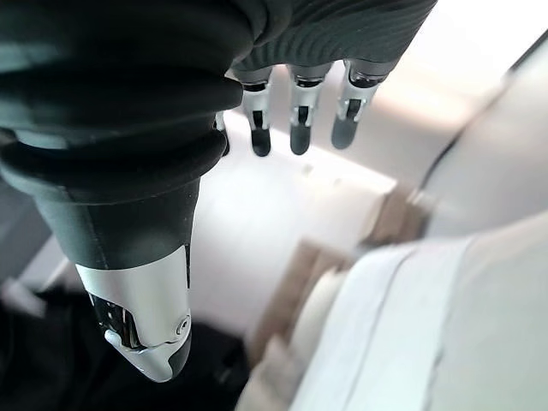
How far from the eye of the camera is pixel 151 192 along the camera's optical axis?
0.065 m

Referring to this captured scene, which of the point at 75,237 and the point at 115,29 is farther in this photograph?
the point at 75,237

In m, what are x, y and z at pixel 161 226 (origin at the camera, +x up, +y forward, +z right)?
(-0.002, 0.078, -0.029)

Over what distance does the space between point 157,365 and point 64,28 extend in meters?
0.104

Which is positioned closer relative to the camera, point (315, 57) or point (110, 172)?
point (110, 172)

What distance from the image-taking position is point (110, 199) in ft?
0.204

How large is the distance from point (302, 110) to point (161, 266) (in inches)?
5.28

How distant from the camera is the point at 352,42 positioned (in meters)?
0.089

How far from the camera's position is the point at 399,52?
0.097 m

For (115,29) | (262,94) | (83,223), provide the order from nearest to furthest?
1. (115,29)
2. (83,223)
3. (262,94)

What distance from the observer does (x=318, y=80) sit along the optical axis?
149 mm

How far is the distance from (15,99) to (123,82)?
0.062ft

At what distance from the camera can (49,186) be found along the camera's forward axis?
5.7 centimetres

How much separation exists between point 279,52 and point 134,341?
111mm

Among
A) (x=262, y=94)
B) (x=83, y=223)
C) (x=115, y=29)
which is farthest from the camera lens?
(x=262, y=94)

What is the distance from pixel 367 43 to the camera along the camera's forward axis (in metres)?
0.089

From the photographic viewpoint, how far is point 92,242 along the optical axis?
0.073 meters

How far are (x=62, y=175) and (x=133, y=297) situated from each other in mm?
45

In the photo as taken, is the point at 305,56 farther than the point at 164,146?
Yes

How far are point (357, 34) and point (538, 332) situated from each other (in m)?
0.175

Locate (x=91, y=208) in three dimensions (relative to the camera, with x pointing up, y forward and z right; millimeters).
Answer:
(3, 67, -42)

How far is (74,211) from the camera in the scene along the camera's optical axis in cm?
6.7

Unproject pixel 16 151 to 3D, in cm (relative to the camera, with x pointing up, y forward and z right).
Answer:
(1.4, 5.7, -5.2)
